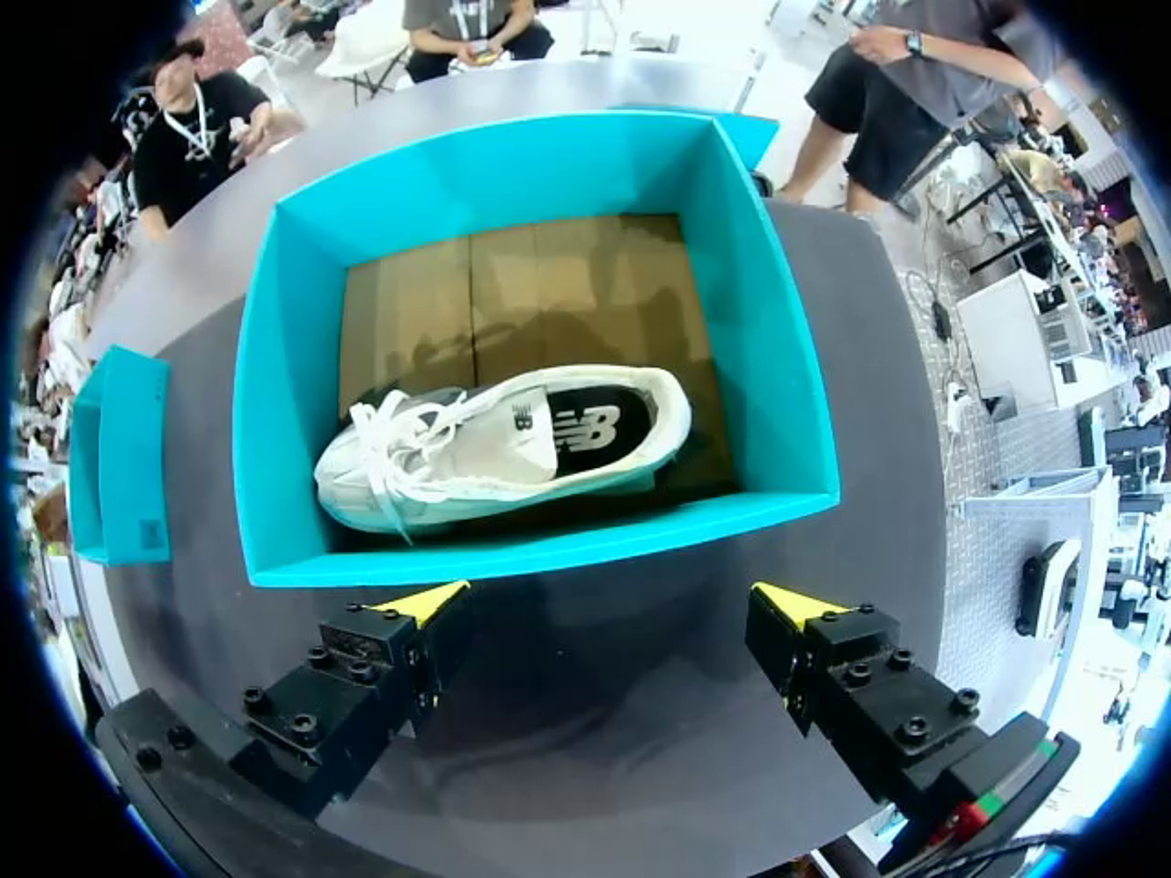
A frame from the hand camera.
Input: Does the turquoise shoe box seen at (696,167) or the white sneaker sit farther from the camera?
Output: The turquoise shoe box.
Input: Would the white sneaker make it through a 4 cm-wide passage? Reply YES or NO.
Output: NO.
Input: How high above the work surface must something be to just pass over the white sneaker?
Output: 11.4 cm.
